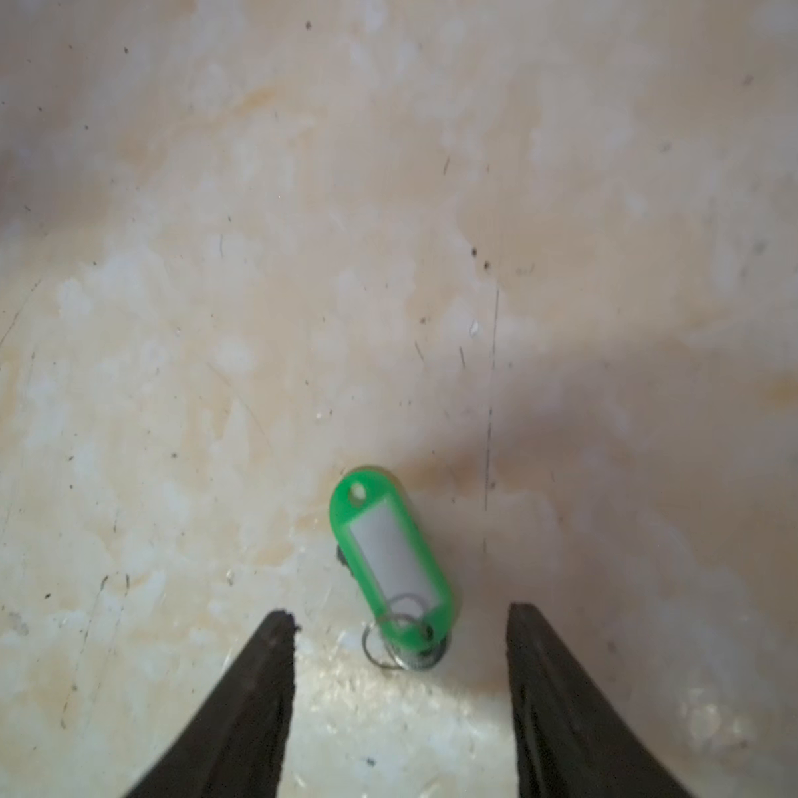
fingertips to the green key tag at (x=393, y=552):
38 mm
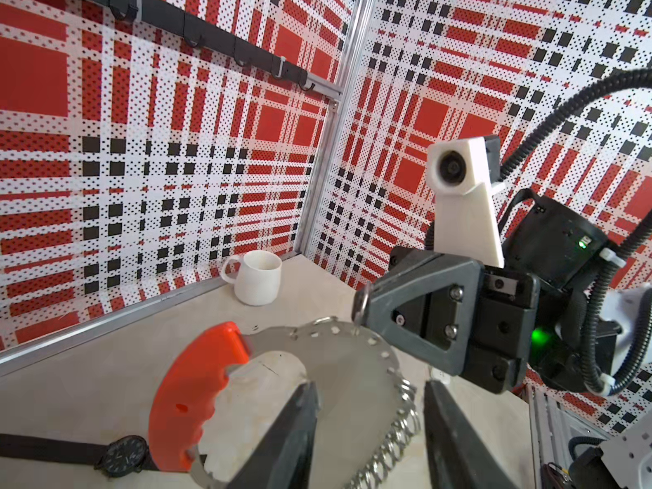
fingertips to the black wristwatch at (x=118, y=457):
416 mm
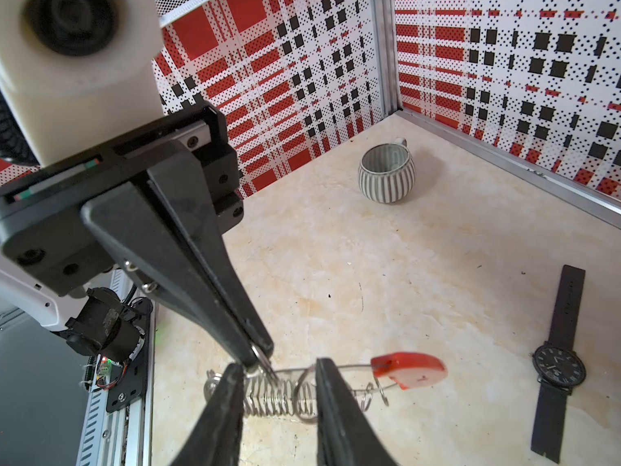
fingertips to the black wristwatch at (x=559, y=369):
373 mm
